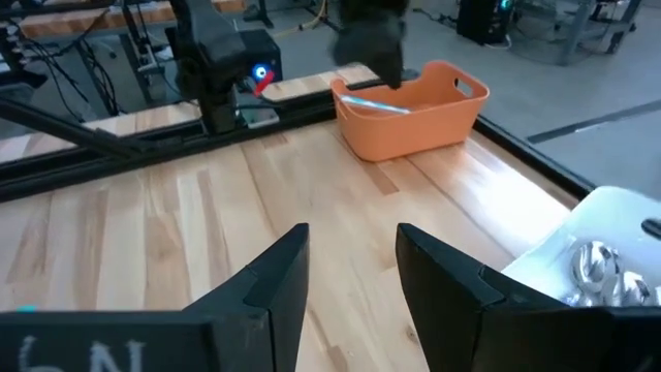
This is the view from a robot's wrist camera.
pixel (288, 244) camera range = 8.6 centimetres.
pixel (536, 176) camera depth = 43.7 centimetres.
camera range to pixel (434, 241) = 9.2 centimetres.
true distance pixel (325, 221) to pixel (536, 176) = 28.5 centimetres.
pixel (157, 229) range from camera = 39.1 centimetres.
